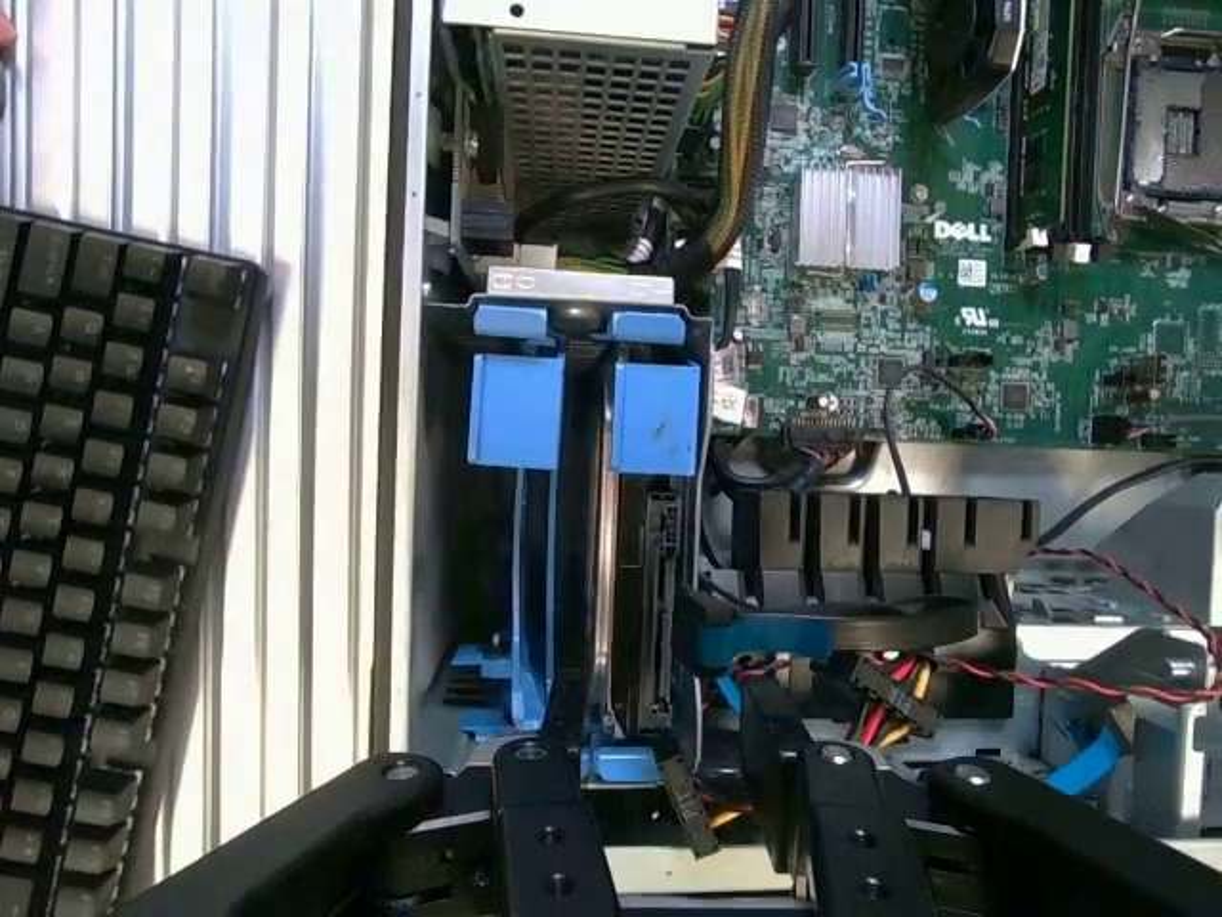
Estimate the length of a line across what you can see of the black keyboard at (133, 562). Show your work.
Actual size ~ 23.7 cm
Edge pixels: (133, 239), (133, 822)
Apparent size = 822 - 239 = 583 px
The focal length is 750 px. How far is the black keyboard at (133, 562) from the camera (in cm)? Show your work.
Distance from the camera = focal length * actual size / apparent size = 750 * 23.7 / 583 = 30.5 cm
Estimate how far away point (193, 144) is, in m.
0.325
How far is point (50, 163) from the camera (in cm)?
31.9
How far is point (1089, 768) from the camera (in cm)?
20.1
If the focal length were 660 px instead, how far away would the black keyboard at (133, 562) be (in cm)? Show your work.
Distance from the camera = focal length * actual size / apparent size = 660 * 23.7 / 583 = 26.8 cm
